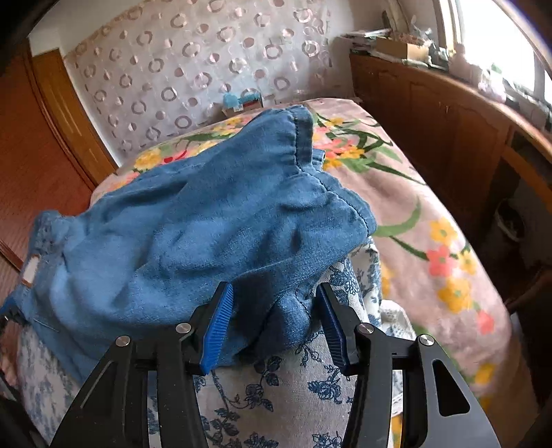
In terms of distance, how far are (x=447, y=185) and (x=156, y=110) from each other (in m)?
2.201

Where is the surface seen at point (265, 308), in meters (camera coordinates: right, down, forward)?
(-0.004, 0.039, 0.110)

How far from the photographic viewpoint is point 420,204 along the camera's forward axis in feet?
1.452

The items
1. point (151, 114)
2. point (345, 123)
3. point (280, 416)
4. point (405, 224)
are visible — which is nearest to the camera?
point (280, 416)

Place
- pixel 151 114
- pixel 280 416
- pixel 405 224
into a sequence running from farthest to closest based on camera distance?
pixel 151 114 → pixel 405 224 → pixel 280 416

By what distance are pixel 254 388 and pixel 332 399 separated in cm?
4.5

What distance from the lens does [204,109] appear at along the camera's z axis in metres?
1.532

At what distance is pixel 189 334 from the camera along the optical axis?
0.236ft

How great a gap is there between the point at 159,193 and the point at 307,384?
216 mm

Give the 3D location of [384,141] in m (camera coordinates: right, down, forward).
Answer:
(0.400, -0.345, 0.645)

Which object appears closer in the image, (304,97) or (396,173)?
(396,173)

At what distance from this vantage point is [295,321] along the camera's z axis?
0.338 ft

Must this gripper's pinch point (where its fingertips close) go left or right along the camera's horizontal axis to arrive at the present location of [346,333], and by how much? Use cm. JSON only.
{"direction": "right", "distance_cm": 2.8}

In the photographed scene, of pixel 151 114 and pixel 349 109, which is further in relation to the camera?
pixel 151 114

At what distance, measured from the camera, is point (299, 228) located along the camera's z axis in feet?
0.443

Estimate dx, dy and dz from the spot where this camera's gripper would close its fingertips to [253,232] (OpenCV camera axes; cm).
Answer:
(-1.5, -3.9, 1.6)

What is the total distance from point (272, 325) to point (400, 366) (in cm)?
6.9

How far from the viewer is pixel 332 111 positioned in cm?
88.5

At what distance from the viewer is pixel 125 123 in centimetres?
142.3

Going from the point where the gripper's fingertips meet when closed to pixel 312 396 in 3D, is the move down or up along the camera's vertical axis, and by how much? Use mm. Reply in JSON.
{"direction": "down", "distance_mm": 52}

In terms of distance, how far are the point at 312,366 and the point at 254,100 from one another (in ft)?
5.666

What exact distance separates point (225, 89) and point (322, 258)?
184.8cm

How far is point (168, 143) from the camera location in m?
1.070

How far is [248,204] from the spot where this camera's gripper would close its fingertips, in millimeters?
71

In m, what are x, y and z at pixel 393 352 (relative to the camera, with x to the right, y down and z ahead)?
(0.047, 0.045, 0.065)

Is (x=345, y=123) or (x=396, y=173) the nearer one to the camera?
(x=396, y=173)

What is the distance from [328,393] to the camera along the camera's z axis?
0.301 ft
